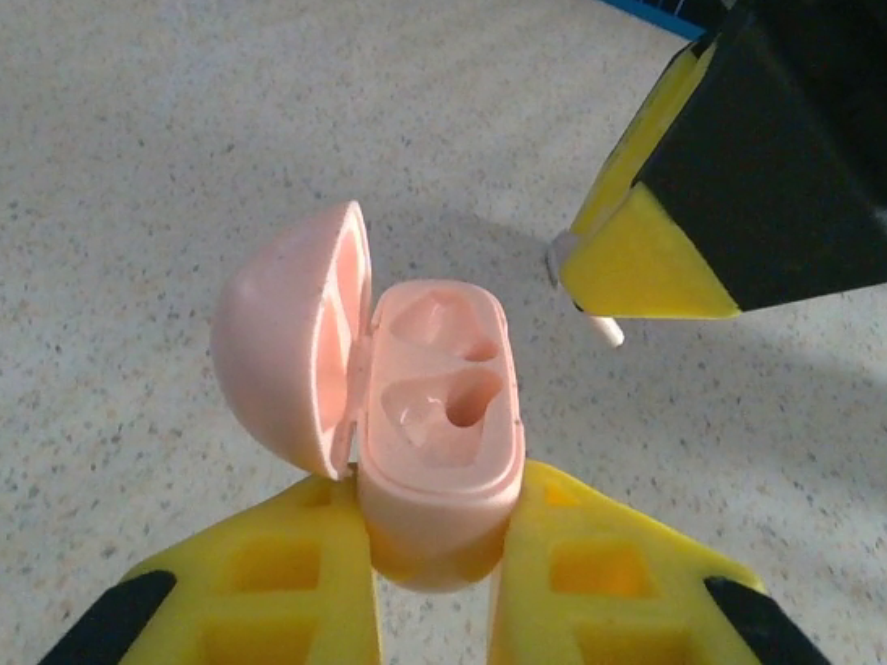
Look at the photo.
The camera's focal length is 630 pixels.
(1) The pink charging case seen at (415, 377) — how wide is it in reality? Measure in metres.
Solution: It's about 0.043 metres across.
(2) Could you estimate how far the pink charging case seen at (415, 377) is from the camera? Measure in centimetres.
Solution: Somewhere near 8.5 centimetres.
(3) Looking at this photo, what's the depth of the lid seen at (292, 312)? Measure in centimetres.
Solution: Roughly 7.0 centimetres from the viewpoint.
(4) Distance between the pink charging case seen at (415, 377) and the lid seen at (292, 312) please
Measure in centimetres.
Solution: I get 2.2 centimetres.
